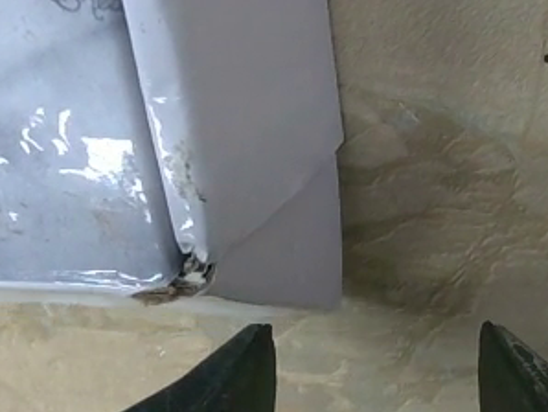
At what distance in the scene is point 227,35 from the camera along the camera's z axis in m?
0.101

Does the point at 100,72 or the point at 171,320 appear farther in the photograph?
the point at 171,320

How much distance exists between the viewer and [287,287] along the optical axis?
0.130m

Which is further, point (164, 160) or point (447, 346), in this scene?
point (447, 346)

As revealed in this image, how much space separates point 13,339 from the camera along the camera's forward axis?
21.3 cm

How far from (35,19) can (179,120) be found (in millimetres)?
21

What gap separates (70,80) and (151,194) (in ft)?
0.055

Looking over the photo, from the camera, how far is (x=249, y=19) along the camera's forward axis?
0.352ft

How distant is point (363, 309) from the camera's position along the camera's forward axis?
0.540ft

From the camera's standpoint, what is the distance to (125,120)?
9.4cm

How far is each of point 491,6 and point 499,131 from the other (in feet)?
0.077

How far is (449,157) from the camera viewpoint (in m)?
0.143

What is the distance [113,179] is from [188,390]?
32mm

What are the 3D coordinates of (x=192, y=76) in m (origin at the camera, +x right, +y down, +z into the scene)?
(-0.010, -0.016, 0.092)

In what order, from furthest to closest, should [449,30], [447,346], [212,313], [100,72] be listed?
[212,313]
[447,346]
[449,30]
[100,72]

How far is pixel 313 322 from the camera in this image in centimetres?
17.1

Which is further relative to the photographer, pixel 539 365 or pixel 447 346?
pixel 447 346

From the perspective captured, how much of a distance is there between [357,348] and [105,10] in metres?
0.105

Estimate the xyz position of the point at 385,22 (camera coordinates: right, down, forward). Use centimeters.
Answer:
(2.1, -3.5, 13.9)

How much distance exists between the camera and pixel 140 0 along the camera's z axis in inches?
3.47

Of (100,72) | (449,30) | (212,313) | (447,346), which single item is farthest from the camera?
(212,313)

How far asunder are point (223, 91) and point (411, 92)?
0.055 m

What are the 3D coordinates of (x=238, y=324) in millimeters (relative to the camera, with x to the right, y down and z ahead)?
(-8, 29, 180)
